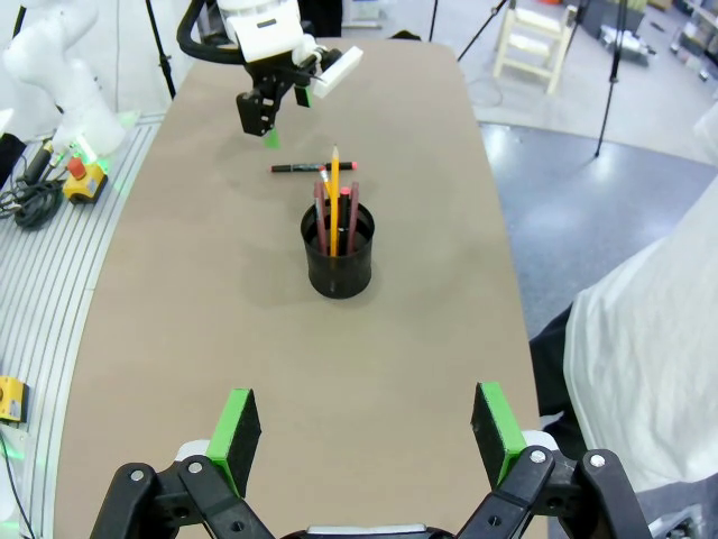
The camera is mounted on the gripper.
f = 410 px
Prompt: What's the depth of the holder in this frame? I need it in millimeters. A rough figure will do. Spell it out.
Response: Four hundred fifty-four millimetres.

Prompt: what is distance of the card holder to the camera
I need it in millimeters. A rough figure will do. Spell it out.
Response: Not in view.

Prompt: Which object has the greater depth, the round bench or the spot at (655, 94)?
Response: No round bench in this image.

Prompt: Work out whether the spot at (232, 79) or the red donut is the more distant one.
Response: Red donut not found.

